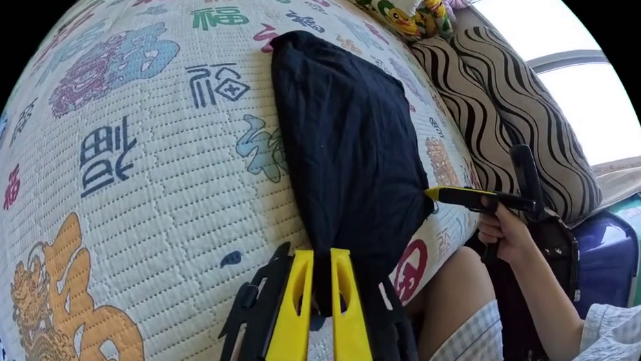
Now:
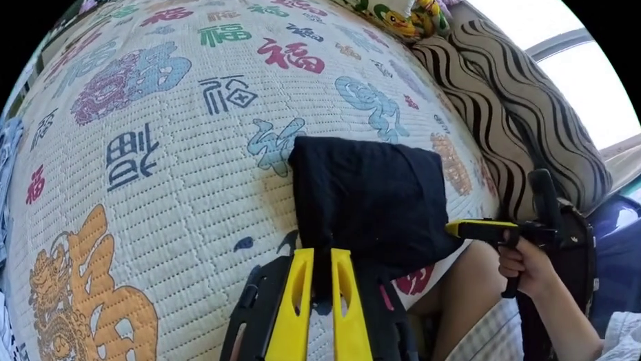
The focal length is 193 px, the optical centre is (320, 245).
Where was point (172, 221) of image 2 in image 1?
[151, 234]
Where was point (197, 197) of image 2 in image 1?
[179, 206]
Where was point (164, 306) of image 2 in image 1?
[148, 326]
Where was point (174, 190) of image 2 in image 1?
[152, 198]
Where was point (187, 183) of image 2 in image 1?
[168, 189]
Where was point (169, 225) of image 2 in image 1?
[148, 238]
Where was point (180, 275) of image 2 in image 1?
[162, 294]
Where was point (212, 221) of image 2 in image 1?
[196, 234]
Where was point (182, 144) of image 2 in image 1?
[163, 142]
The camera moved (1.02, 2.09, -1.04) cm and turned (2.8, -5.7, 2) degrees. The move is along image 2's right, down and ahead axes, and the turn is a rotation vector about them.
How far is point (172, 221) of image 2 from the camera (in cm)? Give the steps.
Same point in image 1: (151, 234)
Lens distortion: too large to triangulate
Depth ≈ 13.0 cm
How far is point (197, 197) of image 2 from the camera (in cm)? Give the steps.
Same point in image 1: (179, 206)
Lens distortion: too large to triangulate
Depth ≈ 14.2 cm
